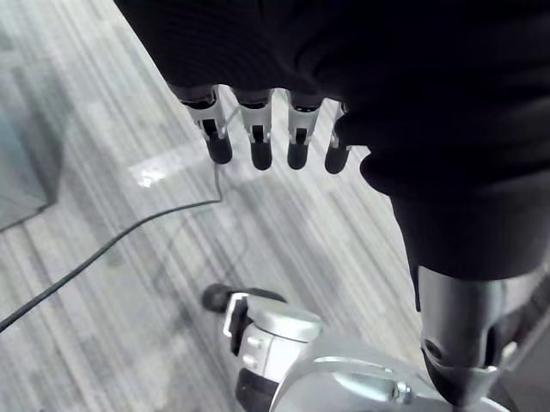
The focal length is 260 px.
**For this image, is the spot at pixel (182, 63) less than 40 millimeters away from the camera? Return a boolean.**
False

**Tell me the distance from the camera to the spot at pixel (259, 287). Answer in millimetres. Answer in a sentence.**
Seen from the camera, the spot at pixel (259, 287) lies at a depth of 645 millimeters.

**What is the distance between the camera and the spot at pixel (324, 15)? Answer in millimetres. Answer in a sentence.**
In camera coordinates, the spot at pixel (324, 15) has a depth of 68 millimeters.

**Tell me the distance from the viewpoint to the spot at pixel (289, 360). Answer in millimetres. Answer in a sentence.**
Along the camera's viewing axis, the spot at pixel (289, 360) is 266 millimeters out.

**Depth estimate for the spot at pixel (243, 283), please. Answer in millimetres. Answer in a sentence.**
In camera coordinates, the spot at pixel (243, 283) has a depth of 638 millimeters.

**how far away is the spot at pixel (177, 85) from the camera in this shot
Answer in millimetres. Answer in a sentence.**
From the viewpoint of this photo, the spot at pixel (177, 85) is 117 millimeters away.

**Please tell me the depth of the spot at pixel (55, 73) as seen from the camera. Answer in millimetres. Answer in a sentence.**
The estimated depth of the spot at pixel (55, 73) from the camera is 628 millimeters.

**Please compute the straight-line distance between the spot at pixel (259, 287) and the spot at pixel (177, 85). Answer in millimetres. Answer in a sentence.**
A string stretched from the spot at pixel (259, 287) to the spot at pixel (177, 85) would measure 582 millimeters.

